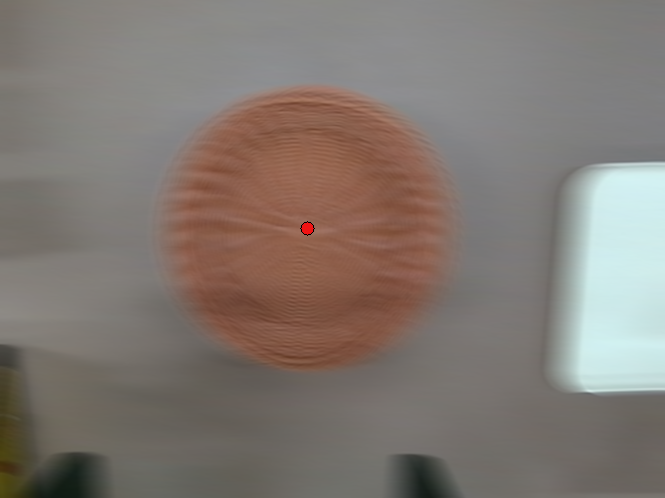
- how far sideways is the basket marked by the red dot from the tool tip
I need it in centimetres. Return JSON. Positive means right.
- {"right_cm": 3.2}
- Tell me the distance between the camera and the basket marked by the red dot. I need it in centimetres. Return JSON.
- {"answer_cm": 57.3}
